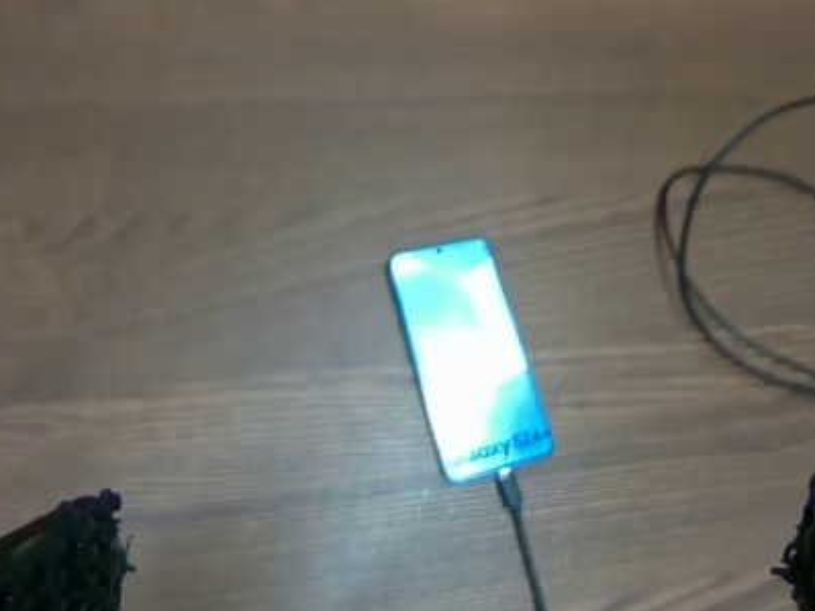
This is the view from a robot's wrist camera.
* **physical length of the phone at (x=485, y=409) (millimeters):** 155
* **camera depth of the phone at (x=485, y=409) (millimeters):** 431
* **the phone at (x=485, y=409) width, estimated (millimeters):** 72
